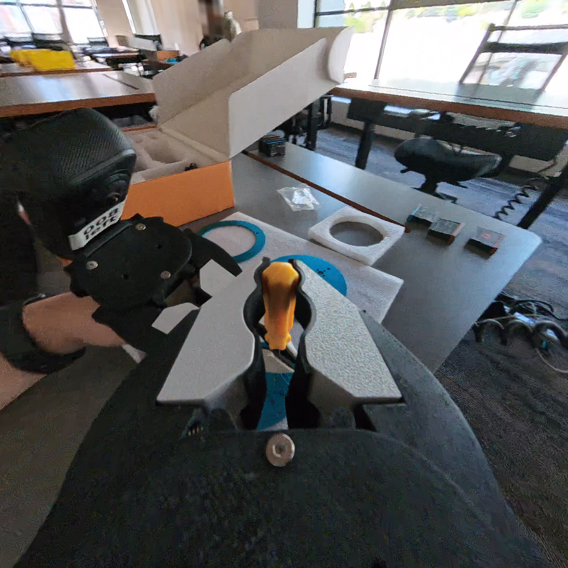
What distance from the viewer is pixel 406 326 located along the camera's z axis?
0.899 feet

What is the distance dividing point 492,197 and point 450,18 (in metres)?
1.96

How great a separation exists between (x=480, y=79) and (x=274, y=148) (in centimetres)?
165.0

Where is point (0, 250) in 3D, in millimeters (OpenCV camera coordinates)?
(-401, -48, 337)

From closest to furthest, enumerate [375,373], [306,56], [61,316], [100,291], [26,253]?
1. [375,373]
2. [100,291]
3. [61,316]
4. [26,253]
5. [306,56]

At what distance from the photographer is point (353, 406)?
0.06 metres

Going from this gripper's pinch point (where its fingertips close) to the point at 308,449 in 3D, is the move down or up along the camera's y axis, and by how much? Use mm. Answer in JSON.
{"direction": "down", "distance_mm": 48}

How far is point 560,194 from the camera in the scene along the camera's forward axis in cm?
205.9

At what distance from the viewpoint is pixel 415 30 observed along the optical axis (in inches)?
103.35

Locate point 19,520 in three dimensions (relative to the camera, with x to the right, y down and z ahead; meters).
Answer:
(-0.178, 0.159, 0.160)

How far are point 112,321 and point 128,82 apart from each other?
1.88 meters

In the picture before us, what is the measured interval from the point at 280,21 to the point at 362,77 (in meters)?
1.49

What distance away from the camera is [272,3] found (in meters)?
3.39

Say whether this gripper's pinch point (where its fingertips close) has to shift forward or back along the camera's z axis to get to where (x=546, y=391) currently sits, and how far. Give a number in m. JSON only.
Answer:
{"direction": "forward", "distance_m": 0.754}

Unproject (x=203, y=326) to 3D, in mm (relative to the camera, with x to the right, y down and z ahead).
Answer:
(-30, 16, 88)

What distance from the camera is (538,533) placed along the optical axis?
25.25 inches

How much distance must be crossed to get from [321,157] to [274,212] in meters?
0.34

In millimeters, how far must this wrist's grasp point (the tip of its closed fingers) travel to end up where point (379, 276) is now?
220

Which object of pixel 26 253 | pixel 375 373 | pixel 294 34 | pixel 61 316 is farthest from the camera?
pixel 294 34

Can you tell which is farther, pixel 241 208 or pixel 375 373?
pixel 241 208

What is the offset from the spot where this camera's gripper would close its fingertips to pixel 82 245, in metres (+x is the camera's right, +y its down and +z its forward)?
(-0.123, -0.011, -0.005)

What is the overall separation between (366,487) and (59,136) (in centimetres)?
14.5

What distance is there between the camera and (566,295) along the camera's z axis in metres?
1.25

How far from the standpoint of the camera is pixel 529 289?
1.28 meters

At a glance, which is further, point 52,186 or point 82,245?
point 82,245

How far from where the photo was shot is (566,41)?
114.4 cm

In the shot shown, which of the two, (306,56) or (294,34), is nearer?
(306,56)
